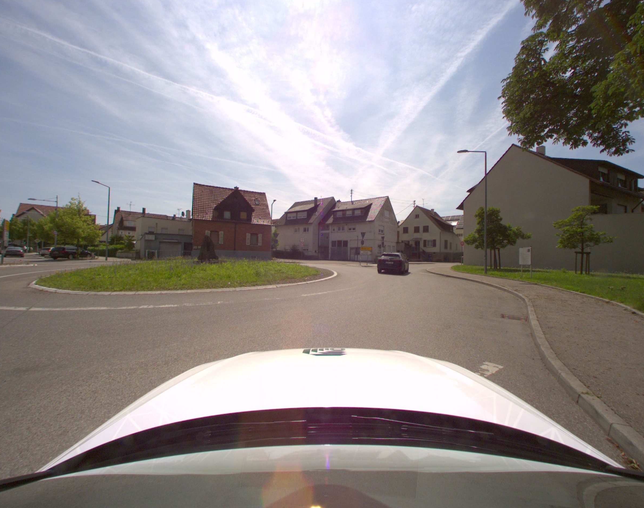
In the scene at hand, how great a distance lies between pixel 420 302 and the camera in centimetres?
763

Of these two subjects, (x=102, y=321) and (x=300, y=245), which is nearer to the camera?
(x=102, y=321)

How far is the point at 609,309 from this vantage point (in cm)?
653

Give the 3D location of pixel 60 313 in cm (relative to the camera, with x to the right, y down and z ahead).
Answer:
(-616, 137, 611)

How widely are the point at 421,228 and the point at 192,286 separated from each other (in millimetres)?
46385

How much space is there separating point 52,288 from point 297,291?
8.75 meters

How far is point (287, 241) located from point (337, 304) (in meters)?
41.8

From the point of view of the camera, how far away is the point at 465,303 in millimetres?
7713

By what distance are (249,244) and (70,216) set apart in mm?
20109

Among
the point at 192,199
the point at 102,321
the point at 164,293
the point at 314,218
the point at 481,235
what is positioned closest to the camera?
the point at 102,321

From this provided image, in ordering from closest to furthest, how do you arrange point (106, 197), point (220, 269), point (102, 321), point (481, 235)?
point (102, 321)
point (220, 269)
point (481, 235)
point (106, 197)

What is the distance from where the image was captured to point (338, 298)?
801cm

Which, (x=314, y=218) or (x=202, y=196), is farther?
(x=314, y=218)

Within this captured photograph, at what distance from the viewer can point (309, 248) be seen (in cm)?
4506

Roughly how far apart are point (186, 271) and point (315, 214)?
3566 cm

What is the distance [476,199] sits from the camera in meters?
27.5

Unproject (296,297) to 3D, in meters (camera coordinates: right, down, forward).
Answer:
(-0.81, 1.32, 8.08)

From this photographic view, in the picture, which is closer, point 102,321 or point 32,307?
point 102,321

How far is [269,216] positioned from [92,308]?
29.8 m

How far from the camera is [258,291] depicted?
8.88 meters

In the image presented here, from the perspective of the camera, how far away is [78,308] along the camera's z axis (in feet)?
21.2

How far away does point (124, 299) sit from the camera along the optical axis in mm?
7572

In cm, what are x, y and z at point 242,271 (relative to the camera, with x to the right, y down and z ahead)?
(-369, 80, 1206)
